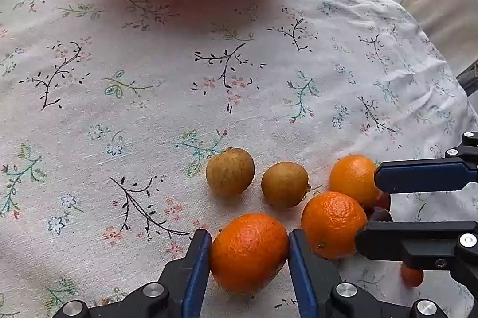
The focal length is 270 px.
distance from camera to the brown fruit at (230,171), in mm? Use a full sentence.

The brown fruit at (230,171) lies at roughly 138 millimeters from the camera.

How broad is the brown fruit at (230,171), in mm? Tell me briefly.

Width-wise, the brown fruit at (230,171) comes in at 27 millimeters.

